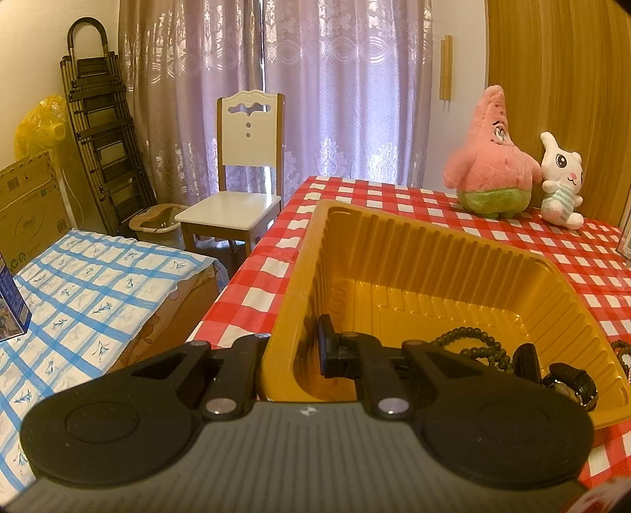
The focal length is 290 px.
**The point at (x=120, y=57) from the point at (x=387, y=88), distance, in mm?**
1787 mm.

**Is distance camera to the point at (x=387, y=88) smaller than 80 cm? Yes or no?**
No.

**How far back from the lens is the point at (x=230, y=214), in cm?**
131.0 cm.

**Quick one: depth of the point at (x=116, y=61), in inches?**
55.3 in.

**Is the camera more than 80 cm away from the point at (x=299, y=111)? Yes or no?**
Yes.

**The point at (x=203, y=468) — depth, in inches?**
1.6 in.

